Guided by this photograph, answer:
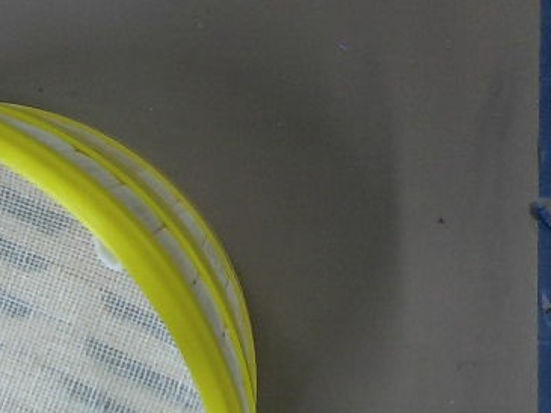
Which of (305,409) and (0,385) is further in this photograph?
(305,409)

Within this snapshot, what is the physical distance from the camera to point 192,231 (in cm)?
23.6

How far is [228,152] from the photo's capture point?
0.921 ft

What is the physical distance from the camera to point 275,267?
28.5cm

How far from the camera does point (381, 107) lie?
0.921ft

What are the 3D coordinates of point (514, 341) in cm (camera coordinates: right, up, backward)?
(9.5, -5.4, -29.0)

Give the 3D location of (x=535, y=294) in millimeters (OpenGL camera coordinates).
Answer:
(103, -35, -288)

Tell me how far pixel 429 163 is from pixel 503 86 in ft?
0.133

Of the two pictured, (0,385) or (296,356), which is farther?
(296,356)

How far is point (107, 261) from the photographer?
18.6cm

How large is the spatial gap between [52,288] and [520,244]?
184 millimetres

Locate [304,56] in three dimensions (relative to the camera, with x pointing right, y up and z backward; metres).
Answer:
(0.011, 0.059, -0.278)

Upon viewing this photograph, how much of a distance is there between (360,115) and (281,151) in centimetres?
3.4

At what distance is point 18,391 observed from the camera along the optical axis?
0.200 metres

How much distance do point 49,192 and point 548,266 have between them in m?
0.206

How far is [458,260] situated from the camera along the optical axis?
0.286m

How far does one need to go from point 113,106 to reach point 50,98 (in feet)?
0.085

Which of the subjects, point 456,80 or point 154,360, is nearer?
point 154,360

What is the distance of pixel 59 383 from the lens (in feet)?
0.651

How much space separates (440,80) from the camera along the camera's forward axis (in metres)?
0.280

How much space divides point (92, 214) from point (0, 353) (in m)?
0.067
